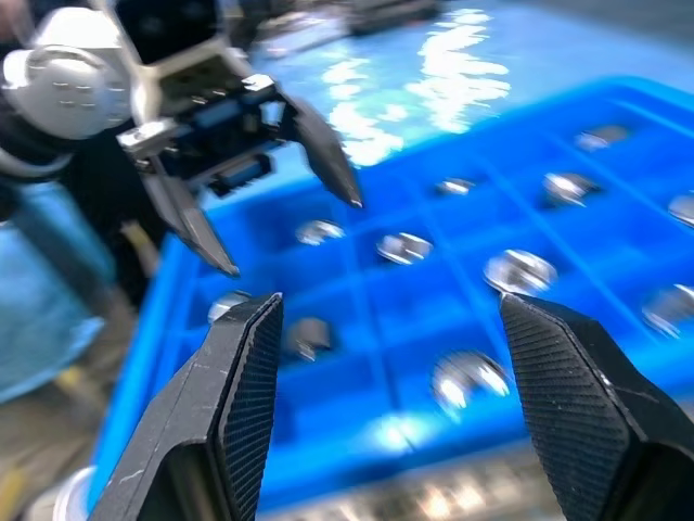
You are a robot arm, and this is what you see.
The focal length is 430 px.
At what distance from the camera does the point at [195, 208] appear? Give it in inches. 7.3 in
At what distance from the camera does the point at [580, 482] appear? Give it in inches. 2.7 in
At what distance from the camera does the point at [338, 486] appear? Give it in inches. 5.8 in
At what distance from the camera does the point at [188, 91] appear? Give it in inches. 7.5 in
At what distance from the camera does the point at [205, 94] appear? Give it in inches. 7.4 in
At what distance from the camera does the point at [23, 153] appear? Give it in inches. 11.1 in
